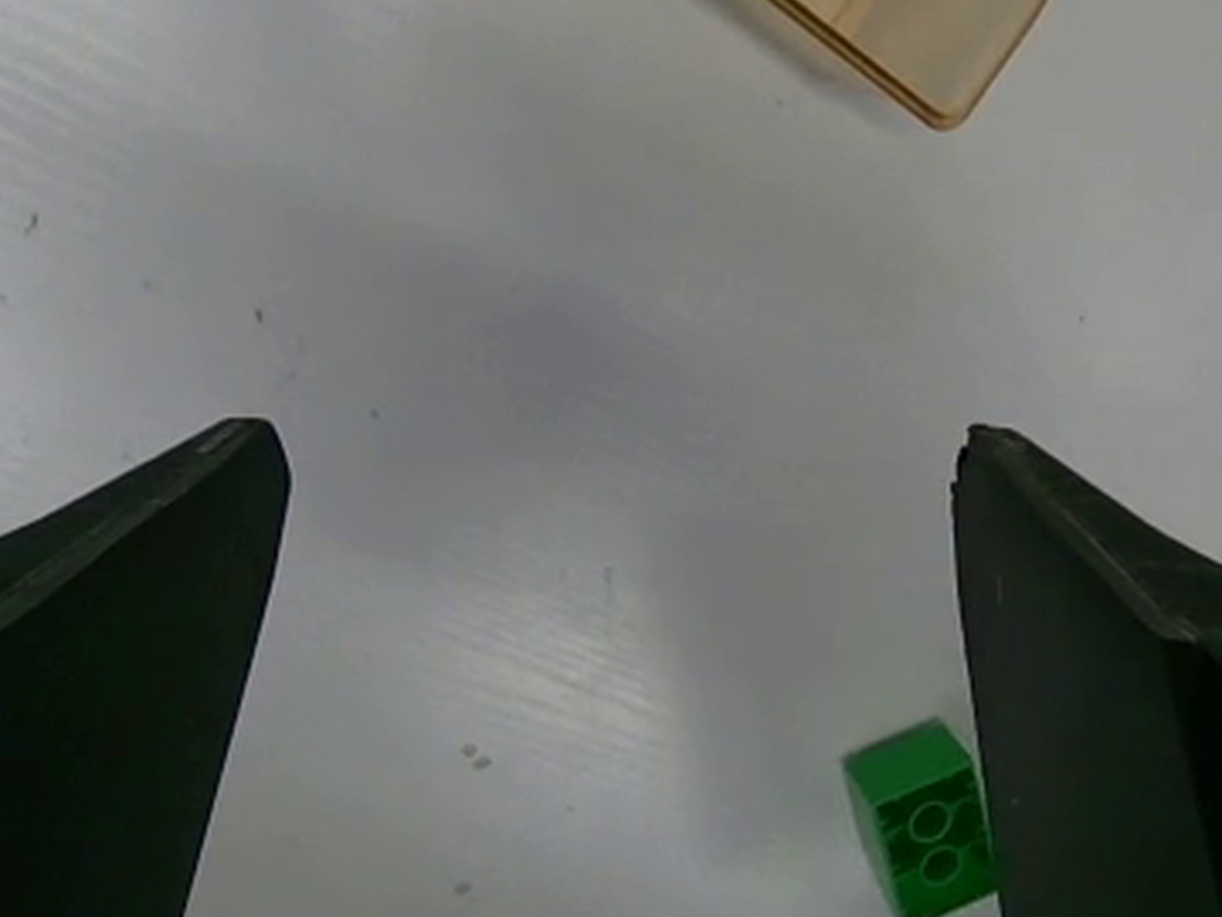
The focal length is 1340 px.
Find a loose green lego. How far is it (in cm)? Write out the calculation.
Pixel: (924, 823)
Opposite edges: (895, 735), (957, 908)
Size in pixels = √((957 - 895)² + (908 - 735)²) = 184 px
Physical size ≈ 5.2 cm
Depth = focal length × physical size / size in pixels = 1340 × 5.2 / 184 = 37.9 cm
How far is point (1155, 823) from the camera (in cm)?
8.2
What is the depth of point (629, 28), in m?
0.309
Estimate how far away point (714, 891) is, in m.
0.381
